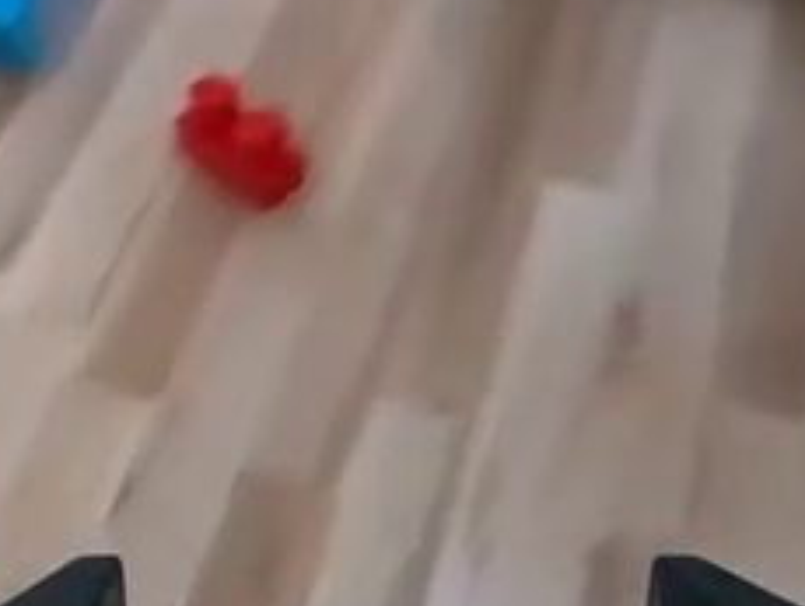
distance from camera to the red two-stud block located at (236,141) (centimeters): 53
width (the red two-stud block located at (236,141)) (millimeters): 41
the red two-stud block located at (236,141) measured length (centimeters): 7
